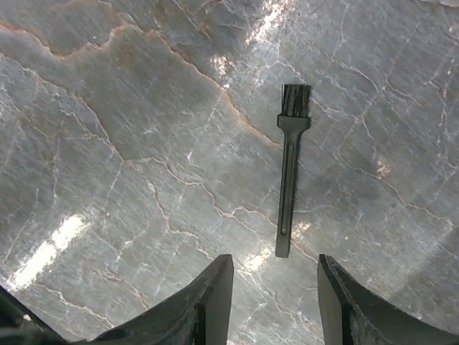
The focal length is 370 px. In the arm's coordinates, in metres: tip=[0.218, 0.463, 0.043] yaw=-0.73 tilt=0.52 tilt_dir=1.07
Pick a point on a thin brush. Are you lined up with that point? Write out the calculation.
Thin brush: pixel (293, 121)
Going straight down, the gripper lands at: (283, 235)
Offset right in the image ≈ 0.005 m
Offset up in the image ≈ 0.053 m
Image right, in the arm's axes = (cos(yaw), sin(yaw)) = (cos(-0.73), sin(-0.73)) = (0.745, -0.667)
Image up, in the arm's axes = (-sin(yaw), cos(yaw)) = (0.667, 0.745)
Move = offset right · image right + offset up · image up = 0.005 · (0.745, -0.667) + 0.053 · (0.667, 0.745) = (0.039, 0.036) m
Goal = tip + move = (0.218, 0.463) + (0.039, 0.036) = (0.257, 0.499) m
Length of the move = √(0.039² + 0.036²) = 0.053 m
Lined up (within 0.02 m)? 0.053 ≥ 0.02, so no
